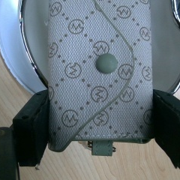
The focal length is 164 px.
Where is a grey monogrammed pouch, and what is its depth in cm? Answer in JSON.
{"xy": [99, 71], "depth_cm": 8.4}
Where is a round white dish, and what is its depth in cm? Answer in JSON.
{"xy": [9, 56], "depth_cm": 15.2}
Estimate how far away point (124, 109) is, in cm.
8.4
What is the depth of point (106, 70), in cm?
8.2
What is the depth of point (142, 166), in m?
0.272
